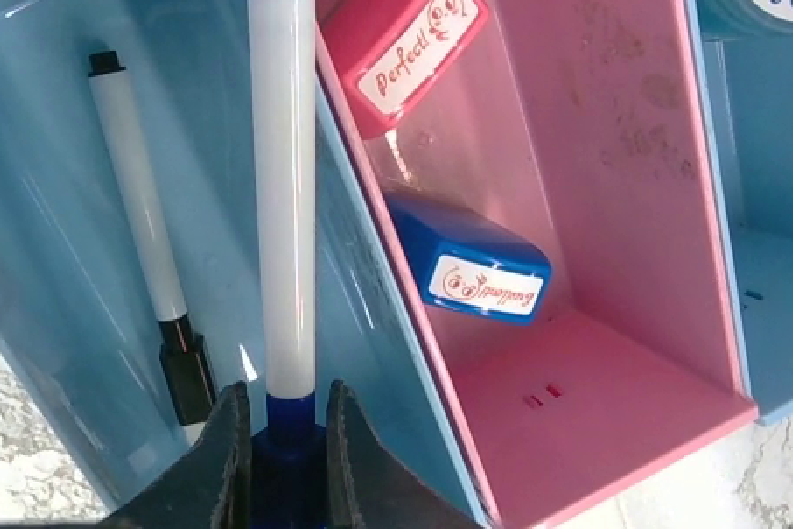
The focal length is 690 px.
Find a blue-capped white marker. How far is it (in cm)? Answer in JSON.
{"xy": [289, 452], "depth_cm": 12.5}
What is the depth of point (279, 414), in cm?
12.5
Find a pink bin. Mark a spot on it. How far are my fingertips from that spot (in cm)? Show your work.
Where the fingertips would meet: pixel (294, 400), depth ≈ 14.9 cm
Pink bin: pixel (562, 128), depth ≈ 19.4 cm
Forward = object depth - fingertip depth = 19.4 - 14.9 = 4.5 cm
Right of the fingertips ≈ 7.6 cm
Down from the fingertips ≈ -7.1 cm
Total distance = √(forward² + right² + down²) = √(4.5² + 7.6² + (-7.1)²) = 11.3 cm
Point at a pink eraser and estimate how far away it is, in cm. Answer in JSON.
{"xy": [410, 14], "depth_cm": 14.0}
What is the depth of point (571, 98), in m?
0.183
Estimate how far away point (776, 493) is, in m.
0.305
